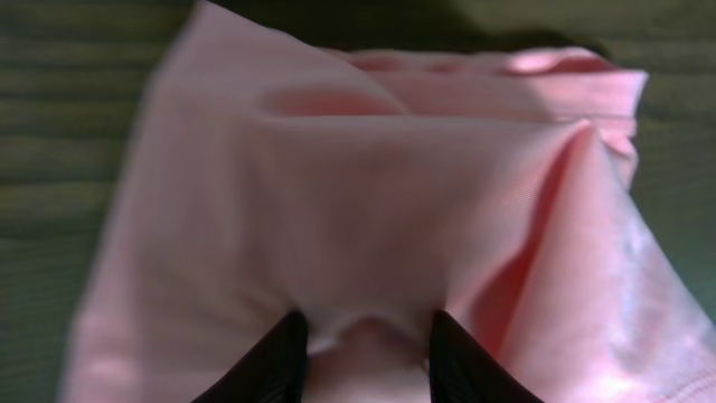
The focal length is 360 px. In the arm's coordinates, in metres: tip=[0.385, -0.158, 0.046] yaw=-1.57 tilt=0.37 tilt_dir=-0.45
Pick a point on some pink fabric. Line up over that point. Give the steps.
Pink fabric: pixel (366, 188)
Going straight down, the gripper lands at: (348, 302)
Offset right in the picture: about 0.006 m
Offset up in the picture: about 0.036 m
Picture right, in the arm's axes = (cos(yaw), sin(yaw)) = (cos(-1.57), sin(-1.57)) = (0.001, -1.000)
Picture up, in the arm's axes = (-sin(yaw), cos(yaw)) = (1.000, 0.001)
Move = offset right * picture right + offset up * picture up = 0.006 * (0.001, -1.000) + 0.036 * (1.000, 0.001) = (0.036, -0.006) m
New position = tip + move = (0.385, -0.158) + (0.036, -0.006) = (0.421, -0.164) m
Distance to move = sqrt(0.036^2 + (-0.006)^2) = 0.036 m
Lined up before the move (within 0.02 m)? 0.036 >= 0.02, so no
